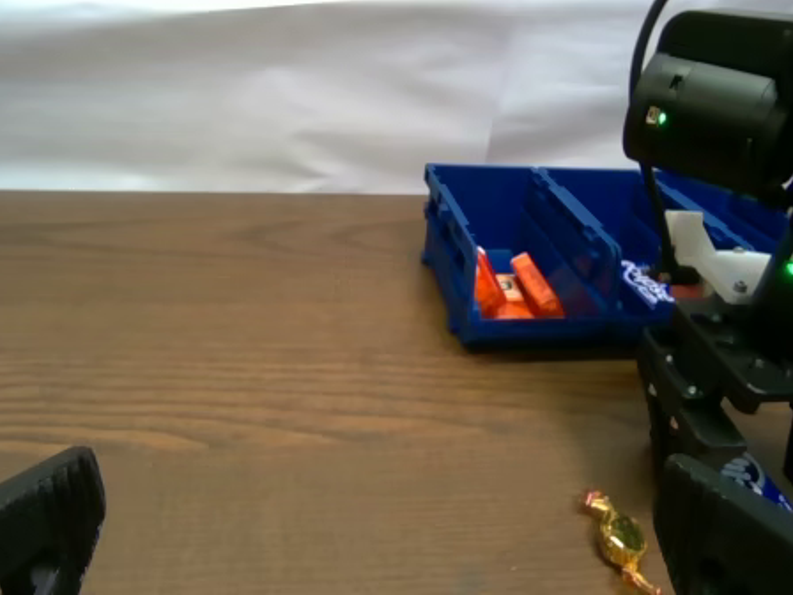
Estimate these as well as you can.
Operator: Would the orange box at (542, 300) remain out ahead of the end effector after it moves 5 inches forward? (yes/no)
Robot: yes
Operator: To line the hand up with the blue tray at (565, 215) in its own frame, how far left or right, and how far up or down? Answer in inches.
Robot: right: 5.0; down: 3.0
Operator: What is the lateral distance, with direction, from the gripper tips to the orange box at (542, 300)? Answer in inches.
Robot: right: 4.2
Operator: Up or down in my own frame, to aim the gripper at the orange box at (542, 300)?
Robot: down
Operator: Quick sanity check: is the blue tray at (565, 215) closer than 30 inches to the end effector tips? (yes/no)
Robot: yes
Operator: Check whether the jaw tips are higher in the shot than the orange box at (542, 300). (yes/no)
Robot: no
